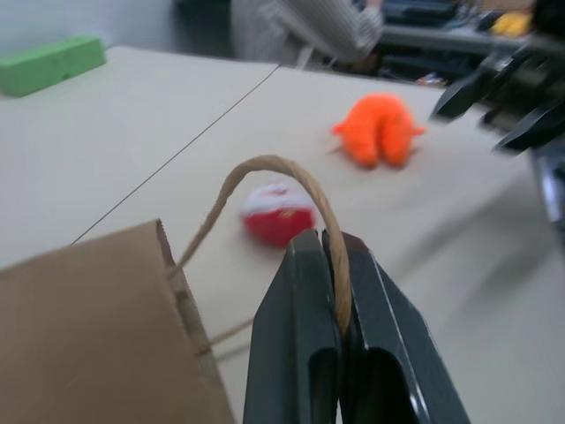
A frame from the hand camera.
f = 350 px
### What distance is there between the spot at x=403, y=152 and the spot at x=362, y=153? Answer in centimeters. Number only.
4.5

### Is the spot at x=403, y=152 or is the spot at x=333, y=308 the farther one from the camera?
spot at x=403, y=152

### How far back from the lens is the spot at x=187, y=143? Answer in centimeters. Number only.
46.2

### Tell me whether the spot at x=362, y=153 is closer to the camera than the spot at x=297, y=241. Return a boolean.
False

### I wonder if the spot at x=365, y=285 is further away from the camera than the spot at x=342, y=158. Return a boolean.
False

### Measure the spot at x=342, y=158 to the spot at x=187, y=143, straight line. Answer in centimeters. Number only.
20.5

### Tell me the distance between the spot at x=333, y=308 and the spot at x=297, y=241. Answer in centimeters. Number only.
2.2

